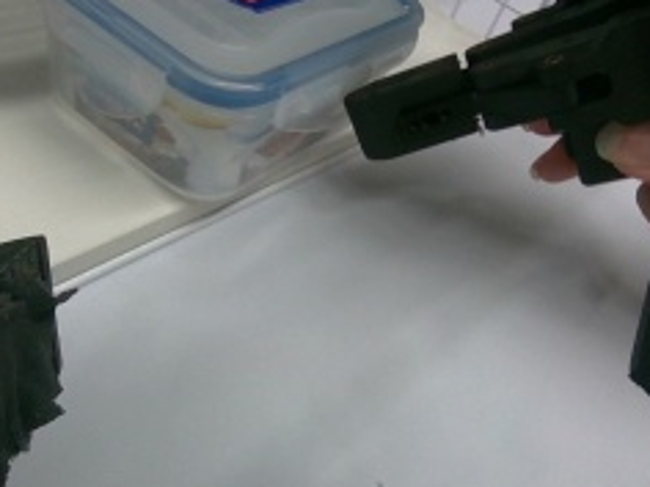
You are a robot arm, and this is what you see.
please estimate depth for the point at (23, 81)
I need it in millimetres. Around 210 mm.
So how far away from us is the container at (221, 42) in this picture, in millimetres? 172 mm from the camera.
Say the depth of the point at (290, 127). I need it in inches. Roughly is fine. About 8 in from the camera.
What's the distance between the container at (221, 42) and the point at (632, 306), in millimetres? Estimated: 197 mm.
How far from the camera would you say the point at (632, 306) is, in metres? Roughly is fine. I'd say 0.26 m.
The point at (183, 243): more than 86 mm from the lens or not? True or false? true
